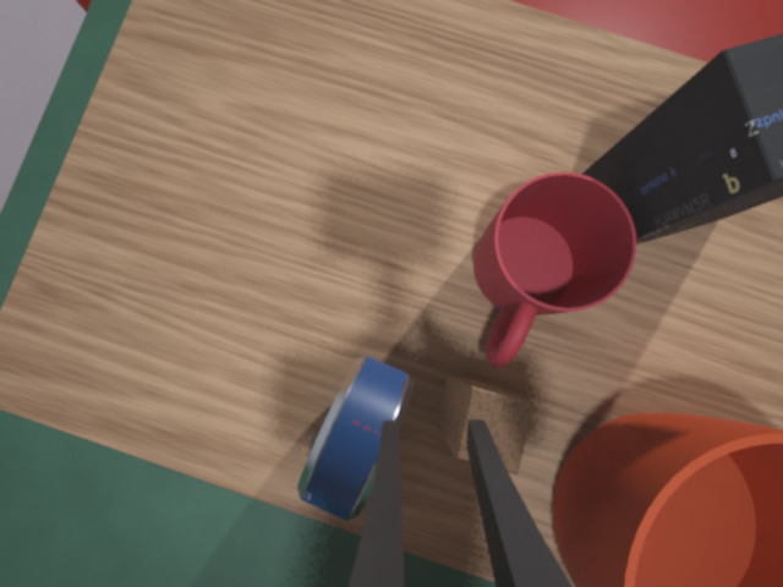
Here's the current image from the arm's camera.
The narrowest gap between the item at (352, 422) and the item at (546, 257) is 4.5 cm.
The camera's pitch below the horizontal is 84 deg.
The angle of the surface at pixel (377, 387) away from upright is 42 deg.
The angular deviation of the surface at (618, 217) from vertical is 1 deg.
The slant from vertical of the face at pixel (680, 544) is 90 deg.
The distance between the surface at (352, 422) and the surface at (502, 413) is 7.1 cm.
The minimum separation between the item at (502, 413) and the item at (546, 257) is 1.2 cm.
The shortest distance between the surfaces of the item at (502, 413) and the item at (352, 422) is 2.4 cm.
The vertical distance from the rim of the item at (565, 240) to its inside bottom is 7.5 cm.
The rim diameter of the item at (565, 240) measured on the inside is 7.0 cm.
